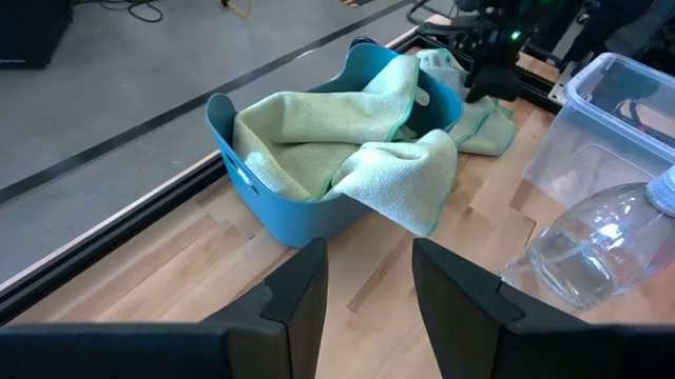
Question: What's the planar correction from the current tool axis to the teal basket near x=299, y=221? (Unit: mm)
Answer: The gripper should go 51 mm to the left and 83 mm down.

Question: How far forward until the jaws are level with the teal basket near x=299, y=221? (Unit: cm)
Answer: Around 20.2 cm forward.

